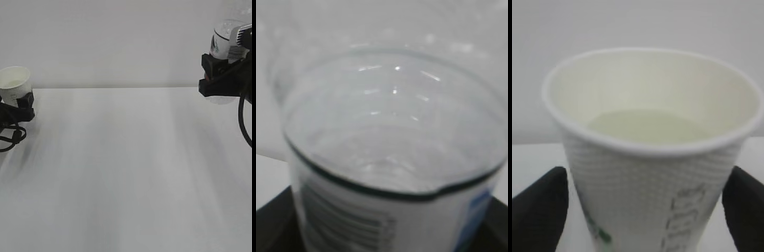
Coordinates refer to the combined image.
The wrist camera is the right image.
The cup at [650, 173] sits 4.9 cm from the gripper's fingertips.
